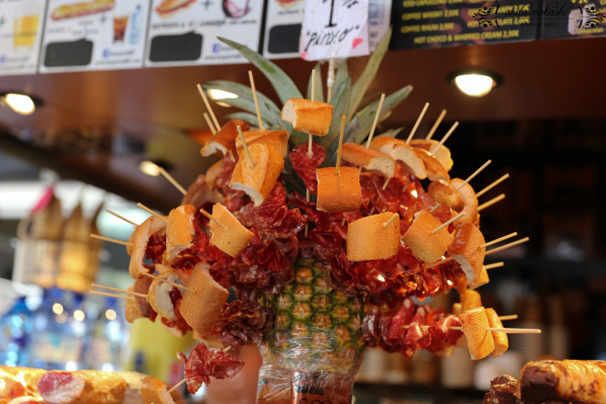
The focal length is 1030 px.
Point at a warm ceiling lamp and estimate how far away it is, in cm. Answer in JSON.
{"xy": [475, 82], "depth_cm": 161.1}
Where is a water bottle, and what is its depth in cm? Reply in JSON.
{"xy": [55, 333], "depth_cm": 229.7}
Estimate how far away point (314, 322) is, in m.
1.201
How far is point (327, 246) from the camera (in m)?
1.193
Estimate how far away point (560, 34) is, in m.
1.452
